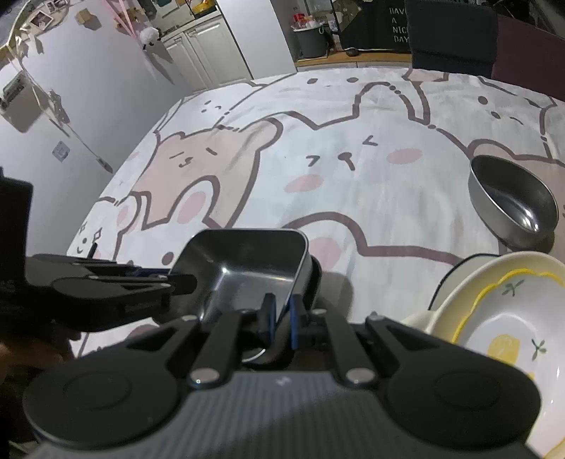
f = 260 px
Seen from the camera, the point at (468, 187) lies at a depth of 25.6 centimetres.
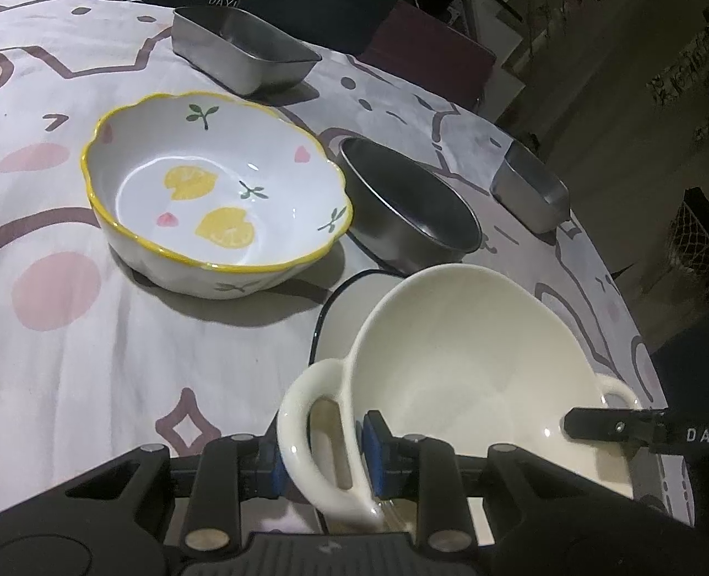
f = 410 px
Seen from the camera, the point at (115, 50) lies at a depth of 31.4 centimetres.
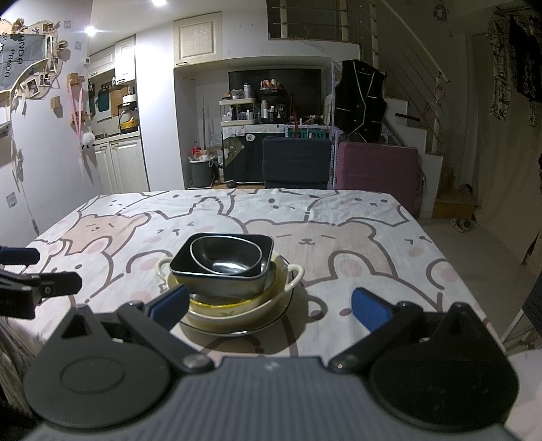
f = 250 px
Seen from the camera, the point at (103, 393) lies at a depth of 3.8 centimetres.
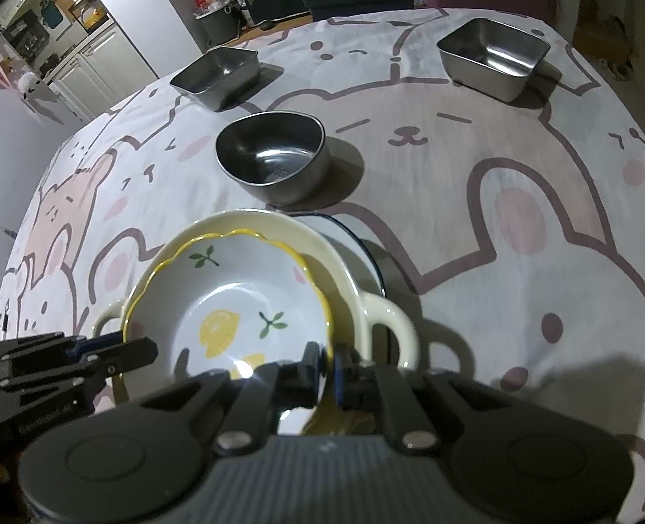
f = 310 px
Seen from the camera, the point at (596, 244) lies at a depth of 18.2 centimetres.
